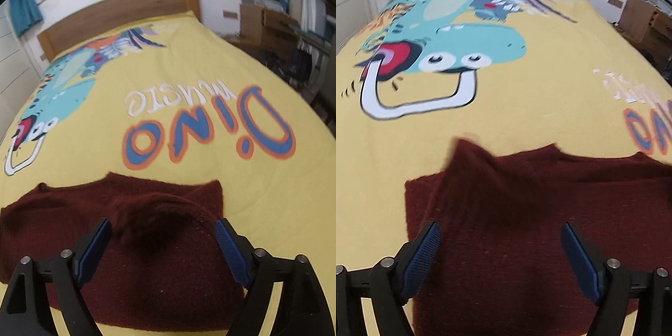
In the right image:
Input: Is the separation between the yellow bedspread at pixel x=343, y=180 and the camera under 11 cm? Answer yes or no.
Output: no
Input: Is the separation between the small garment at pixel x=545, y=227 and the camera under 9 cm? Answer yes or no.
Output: no
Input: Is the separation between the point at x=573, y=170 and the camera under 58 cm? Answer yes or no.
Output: yes
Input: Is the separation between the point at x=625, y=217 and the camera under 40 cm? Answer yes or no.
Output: yes
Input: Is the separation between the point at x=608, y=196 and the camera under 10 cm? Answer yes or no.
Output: no
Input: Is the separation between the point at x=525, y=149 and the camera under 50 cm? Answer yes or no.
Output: yes
